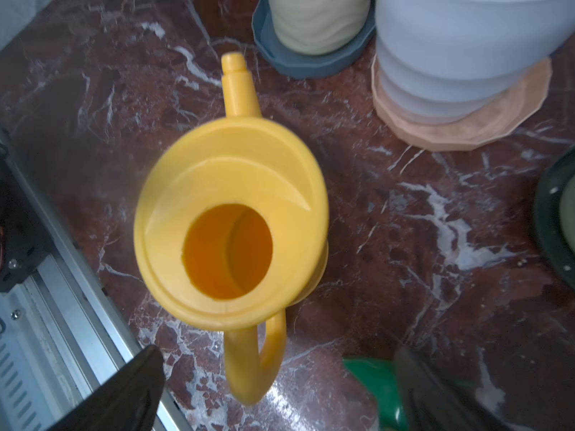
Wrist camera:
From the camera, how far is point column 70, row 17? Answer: 0.36 meters
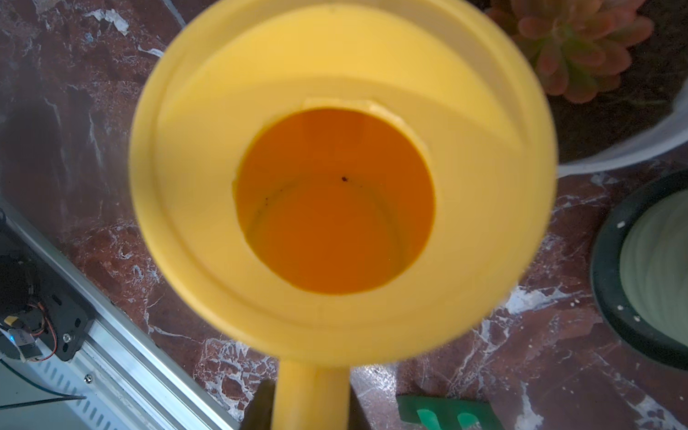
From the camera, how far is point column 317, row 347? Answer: 0.05 meters
